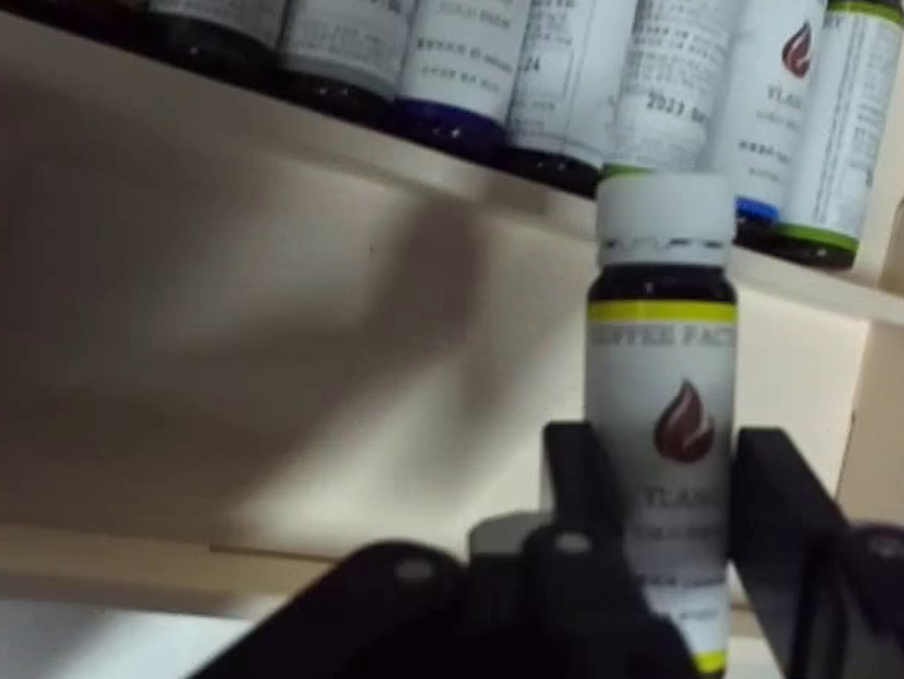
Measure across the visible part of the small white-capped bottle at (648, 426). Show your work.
Real span ≈ 2.1 cm
Edge pixels: (591, 426), (734, 426)
Span in pixels = 734 - 591 = 143 px
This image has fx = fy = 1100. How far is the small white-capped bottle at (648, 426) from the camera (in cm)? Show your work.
Depth = focal length · real span / span in pixels = 1100 · 2.1 / 143 = 16.2 cm
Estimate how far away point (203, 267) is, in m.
0.213
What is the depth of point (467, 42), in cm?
20.8
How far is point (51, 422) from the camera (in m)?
0.205
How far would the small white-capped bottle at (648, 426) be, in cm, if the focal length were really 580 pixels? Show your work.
Depth = focal length · real span / span in pixels = 580 · 2.1 / 143 = 8.5 cm
